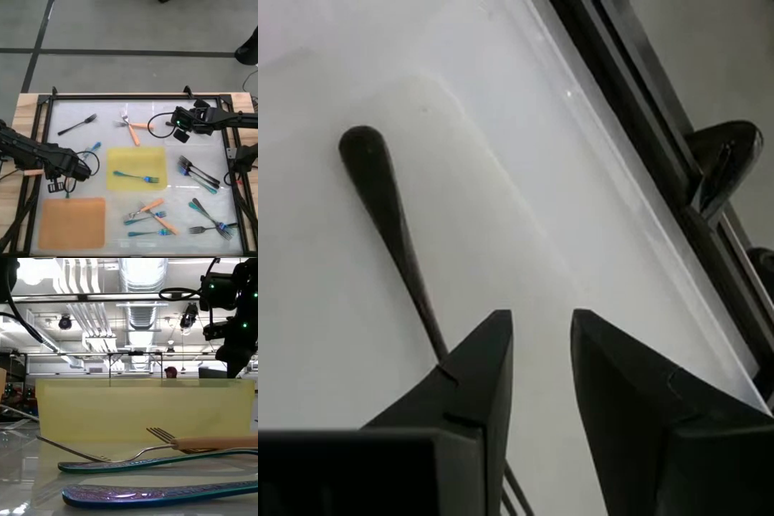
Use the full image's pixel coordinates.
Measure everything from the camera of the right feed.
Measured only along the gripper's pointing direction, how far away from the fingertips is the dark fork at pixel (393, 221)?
10.0 cm.
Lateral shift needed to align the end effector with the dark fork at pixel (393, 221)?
Left by 6.1 cm.
